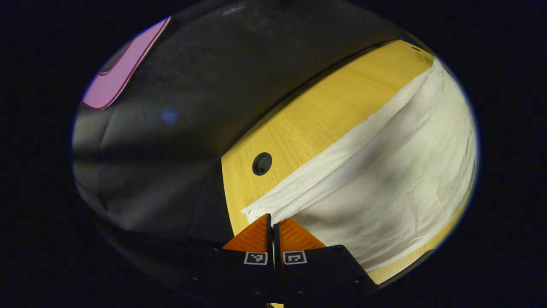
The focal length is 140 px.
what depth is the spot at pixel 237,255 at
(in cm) approximately 5.7 cm
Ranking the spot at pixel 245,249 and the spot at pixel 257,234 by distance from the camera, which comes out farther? the spot at pixel 257,234
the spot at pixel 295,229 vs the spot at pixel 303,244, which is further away the spot at pixel 295,229
